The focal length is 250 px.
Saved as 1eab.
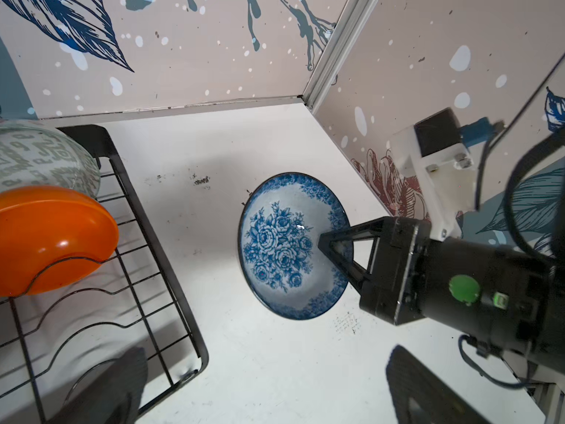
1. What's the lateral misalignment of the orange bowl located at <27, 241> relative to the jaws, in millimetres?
left by 209 millimetres
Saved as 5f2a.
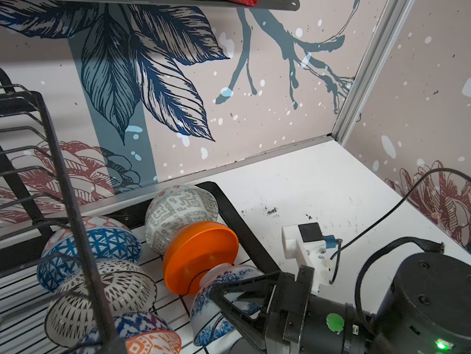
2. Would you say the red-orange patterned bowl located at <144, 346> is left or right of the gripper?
left
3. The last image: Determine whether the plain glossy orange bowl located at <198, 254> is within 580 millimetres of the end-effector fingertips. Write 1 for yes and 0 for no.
1
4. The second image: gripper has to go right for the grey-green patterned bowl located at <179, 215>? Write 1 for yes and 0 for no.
0
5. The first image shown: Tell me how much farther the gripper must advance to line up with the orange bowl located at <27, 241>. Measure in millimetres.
123 millimetres
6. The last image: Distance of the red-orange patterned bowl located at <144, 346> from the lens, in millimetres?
244 millimetres
